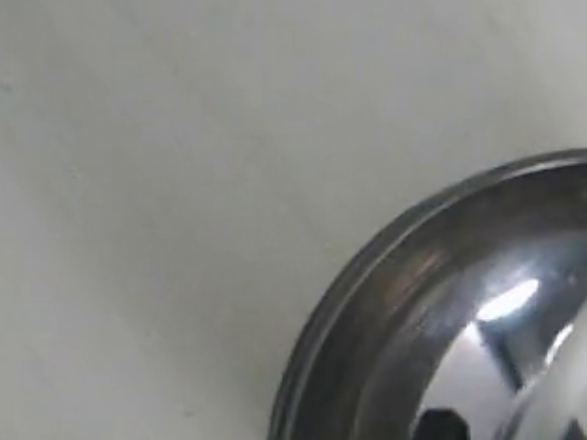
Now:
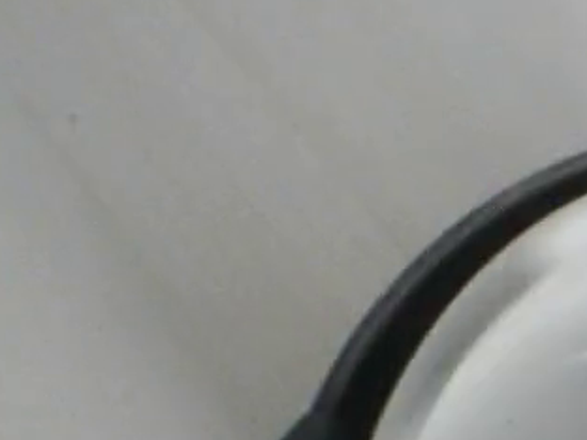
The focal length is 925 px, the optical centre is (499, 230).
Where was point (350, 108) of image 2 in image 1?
[256, 93]
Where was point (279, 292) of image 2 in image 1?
[187, 247]
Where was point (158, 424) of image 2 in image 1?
[78, 354]
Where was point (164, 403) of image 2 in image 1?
[83, 336]
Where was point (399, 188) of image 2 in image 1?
[295, 164]
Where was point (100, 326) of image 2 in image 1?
[28, 269]
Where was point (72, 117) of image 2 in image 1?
[8, 87]
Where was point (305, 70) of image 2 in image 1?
[217, 58]
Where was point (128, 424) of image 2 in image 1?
[51, 353]
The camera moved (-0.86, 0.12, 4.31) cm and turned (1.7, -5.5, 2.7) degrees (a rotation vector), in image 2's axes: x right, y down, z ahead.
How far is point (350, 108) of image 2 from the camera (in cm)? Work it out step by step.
In image 1: (256, 93)
Lens distortion: small
With the camera's turn undone = (256, 93) rotated by (-1.7, 5.5, -2.7) degrees = (344, 133)
Parallax in y = 133 - 108 = 25 px
Pixels from centre = 133 - 230 = -97 px
Depth = (focal length * move down - pixels from centre * move ahead) / parallax = (925 * 0.12 - (-97) * 4.31) / 25 = (111 - (-418.07)) / 25 = 529.07 / 25 = 21.2 cm
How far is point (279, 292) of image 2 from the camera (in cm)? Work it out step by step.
In image 1: (187, 247)
Lens distortion: small
With the camera's turn undone = (187, 247) rotated by (-1.7, 5.5, -2.7) degrees = (284, 286)
Parallax in y = 286 - 292 = -6 px, too small to triangulate
Depth by eye ≈ 20.5 cm
